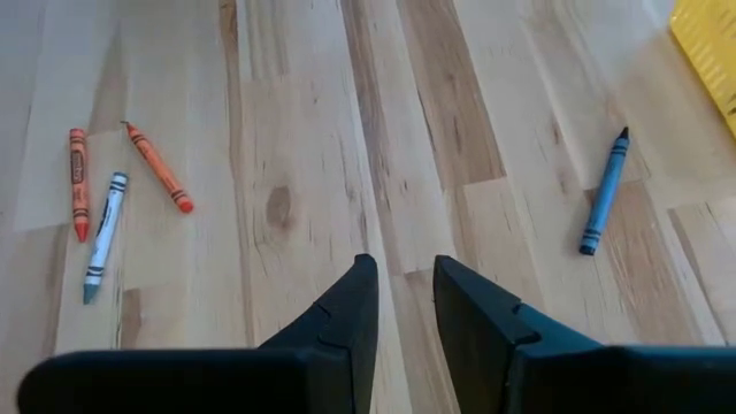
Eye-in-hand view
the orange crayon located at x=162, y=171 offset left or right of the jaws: Left: 16.3 centimeters.
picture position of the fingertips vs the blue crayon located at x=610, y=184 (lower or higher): Lower.
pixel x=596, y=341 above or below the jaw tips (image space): Below.
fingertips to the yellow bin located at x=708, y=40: 26.7 centimeters.
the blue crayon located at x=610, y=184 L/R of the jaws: Right.
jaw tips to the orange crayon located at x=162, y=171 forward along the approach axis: 16.1 centimeters.
